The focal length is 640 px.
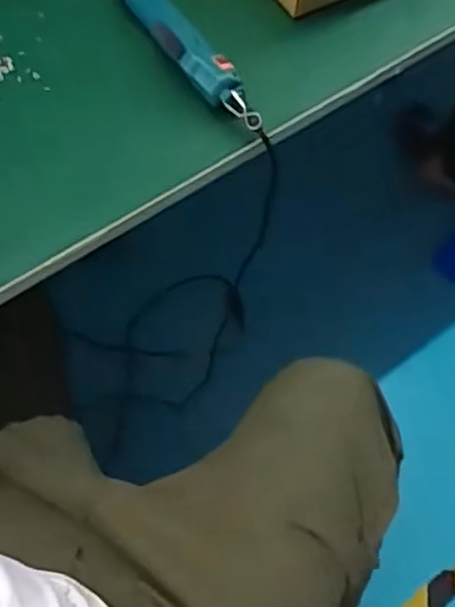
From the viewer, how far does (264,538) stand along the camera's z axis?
540 mm

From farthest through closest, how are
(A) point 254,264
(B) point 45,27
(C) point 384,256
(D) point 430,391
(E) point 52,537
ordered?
(C) point 384,256 → (D) point 430,391 → (A) point 254,264 → (B) point 45,27 → (E) point 52,537

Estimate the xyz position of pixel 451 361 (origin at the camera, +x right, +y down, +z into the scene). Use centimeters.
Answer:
(45.8, 12.2, 137.7)

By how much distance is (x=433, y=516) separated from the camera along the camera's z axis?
1200 mm

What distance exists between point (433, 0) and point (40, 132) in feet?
1.428

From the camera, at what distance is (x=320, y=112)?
0.633 m

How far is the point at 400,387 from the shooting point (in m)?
1.333

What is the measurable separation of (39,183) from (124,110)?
0.105 m

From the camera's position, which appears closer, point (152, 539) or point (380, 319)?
point (152, 539)

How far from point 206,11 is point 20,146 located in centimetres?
23.7

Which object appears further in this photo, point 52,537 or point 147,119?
point 147,119

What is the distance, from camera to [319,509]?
0.562 metres

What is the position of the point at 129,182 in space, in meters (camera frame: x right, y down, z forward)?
(-0.095, -0.114, 0.615)

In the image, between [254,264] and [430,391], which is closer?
[254,264]

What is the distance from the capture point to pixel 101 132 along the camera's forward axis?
59.8cm

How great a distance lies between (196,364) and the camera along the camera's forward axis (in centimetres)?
126.1

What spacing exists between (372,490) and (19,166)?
1.518 ft

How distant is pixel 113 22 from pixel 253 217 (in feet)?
1.542

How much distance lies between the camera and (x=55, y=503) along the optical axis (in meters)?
0.556

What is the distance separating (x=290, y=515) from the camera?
54.6 centimetres

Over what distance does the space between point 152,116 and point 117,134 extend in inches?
1.44

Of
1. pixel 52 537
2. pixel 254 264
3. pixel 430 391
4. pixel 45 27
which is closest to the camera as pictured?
pixel 52 537

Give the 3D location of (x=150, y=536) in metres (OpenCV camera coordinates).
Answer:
(-0.067, 0.202, 0.543)
